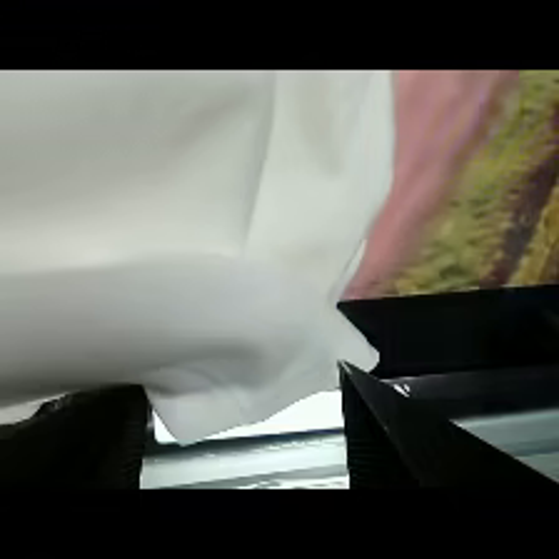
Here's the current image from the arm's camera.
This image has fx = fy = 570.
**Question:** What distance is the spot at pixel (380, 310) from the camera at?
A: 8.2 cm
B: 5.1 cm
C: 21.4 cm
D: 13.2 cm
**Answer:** C

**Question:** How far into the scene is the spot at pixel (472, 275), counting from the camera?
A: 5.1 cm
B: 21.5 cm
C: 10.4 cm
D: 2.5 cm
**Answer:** B

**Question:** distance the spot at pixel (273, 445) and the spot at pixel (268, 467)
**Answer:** 1.1 cm.

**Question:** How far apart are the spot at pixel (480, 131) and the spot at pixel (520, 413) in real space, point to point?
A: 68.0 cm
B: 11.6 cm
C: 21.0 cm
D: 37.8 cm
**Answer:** B

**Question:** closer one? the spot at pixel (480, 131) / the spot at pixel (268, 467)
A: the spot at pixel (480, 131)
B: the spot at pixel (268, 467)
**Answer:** A

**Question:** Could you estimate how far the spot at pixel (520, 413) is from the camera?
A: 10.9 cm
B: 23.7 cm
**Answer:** B

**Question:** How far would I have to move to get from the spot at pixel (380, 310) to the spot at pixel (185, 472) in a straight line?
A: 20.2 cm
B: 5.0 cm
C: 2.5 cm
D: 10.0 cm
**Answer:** D

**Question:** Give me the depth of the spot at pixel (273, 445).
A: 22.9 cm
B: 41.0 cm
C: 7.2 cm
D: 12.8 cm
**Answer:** A

